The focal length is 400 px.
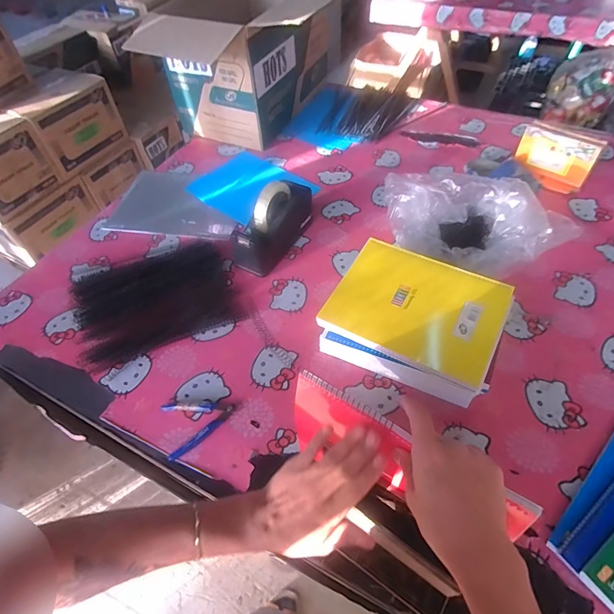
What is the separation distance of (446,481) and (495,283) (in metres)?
0.418

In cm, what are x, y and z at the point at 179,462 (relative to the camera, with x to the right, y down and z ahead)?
(-18.7, 23.0, 58.3)

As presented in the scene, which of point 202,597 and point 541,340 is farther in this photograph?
point 202,597

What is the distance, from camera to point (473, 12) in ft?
5.869

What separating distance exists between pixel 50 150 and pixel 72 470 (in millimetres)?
1441

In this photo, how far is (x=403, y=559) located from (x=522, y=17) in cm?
221.5

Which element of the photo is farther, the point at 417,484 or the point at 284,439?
the point at 284,439

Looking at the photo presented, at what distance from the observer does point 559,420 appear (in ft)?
1.965

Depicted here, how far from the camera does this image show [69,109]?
6.151 ft

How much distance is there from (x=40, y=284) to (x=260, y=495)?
68.8cm

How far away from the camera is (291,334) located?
0.718 meters

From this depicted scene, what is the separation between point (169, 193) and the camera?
1.026 metres

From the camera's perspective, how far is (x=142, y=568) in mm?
377

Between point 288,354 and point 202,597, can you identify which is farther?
point 202,597

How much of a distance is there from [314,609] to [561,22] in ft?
8.067

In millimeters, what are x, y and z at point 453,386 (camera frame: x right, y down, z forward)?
(218, 119, 588)

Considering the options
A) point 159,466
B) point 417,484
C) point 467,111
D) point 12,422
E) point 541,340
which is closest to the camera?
point 417,484

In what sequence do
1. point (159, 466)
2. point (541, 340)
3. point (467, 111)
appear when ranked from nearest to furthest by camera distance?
1. point (159, 466)
2. point (541, 340)
3. point (467, 111)

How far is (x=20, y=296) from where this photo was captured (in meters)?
0.812

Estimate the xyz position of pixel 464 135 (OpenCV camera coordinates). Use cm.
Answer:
(44.6, -48.7, 112.3)

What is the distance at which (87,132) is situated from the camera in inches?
78.92

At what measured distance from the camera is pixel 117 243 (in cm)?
90.7

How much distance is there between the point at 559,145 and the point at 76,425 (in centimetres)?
113.4
